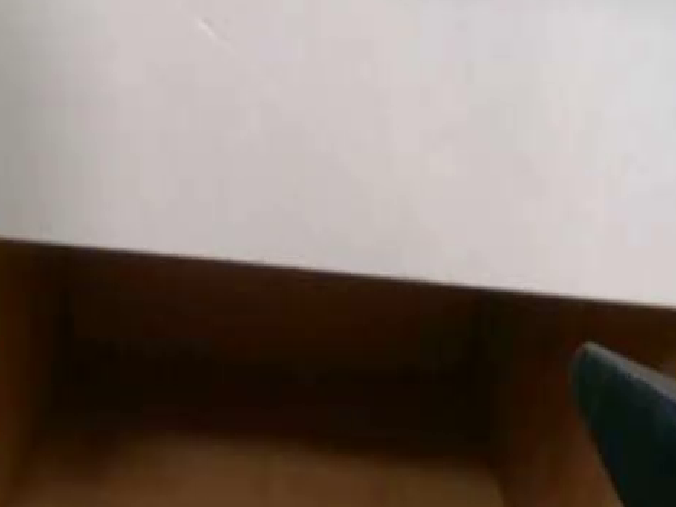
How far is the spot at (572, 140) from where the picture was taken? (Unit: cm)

29.0 cm

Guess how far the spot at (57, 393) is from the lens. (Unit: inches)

21.7 in

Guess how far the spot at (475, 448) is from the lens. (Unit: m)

0.585 m

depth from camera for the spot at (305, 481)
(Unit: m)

0.527 m

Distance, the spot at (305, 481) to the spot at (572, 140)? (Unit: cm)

30.6 cm

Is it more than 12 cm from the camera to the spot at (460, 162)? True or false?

True

